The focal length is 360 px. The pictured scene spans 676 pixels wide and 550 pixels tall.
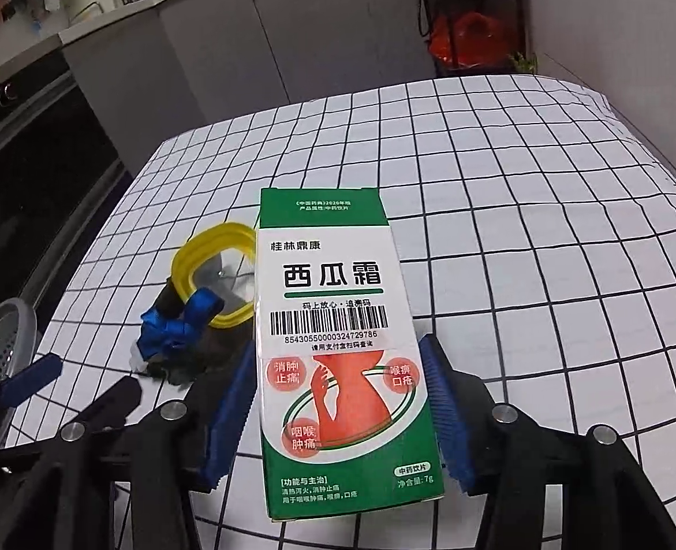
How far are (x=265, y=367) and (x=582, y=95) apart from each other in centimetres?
51.3

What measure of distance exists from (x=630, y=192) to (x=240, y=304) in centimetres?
35.3

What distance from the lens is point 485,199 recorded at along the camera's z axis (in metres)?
0.274

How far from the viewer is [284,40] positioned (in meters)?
0.991

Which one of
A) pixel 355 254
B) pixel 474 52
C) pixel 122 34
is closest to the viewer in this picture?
pixel 355 254

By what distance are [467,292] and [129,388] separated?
212mm

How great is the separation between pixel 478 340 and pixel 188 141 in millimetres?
534

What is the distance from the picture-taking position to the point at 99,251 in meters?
0.394

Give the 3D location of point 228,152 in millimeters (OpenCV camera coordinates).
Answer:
(-154, -170, 461)

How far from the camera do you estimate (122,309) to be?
30.4cm

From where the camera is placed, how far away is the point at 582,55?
16.63 inches

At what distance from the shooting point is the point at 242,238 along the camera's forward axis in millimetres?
251

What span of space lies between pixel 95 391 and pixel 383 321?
0.275m

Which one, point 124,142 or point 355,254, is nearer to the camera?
point 355,254

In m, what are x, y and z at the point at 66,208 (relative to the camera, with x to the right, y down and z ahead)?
(-0.631, -0.148, 0.635)

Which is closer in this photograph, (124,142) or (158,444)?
(158,444)

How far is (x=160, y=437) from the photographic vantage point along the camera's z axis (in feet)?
0.221

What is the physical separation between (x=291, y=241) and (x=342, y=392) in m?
0.058

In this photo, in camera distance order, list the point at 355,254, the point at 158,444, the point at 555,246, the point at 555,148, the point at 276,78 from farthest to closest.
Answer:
the point at 276,78
the point at 555,148
the point at 555,246
the point at 355,254
the point at 158,444

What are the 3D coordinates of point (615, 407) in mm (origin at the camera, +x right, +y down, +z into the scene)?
(155, 76, 144)

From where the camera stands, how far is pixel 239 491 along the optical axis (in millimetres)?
172

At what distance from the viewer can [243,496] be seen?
170 millimetres

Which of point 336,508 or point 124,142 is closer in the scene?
point 336,508
